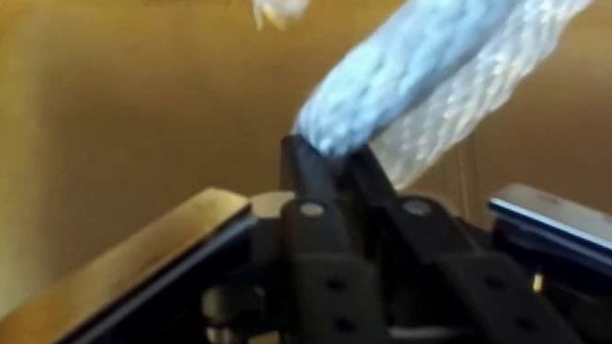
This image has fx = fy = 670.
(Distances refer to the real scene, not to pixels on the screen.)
How far would I have to move to get from the spot at pixel (253, 163) to the spot at pixel (211, 167) in a straight line? 1.8 cm.
What's the camera depth reading for the spot at pixel (91, 31)? 27.5 cm.
i need the depth for the spot at pixel (253, 163) 28.7 cm.
Depth of the spot at pixel (77, 244) from the viewer? 25.6 cm.
What is the distance between the camera and the spot at pixel (349, 22)? 29.9 cm.
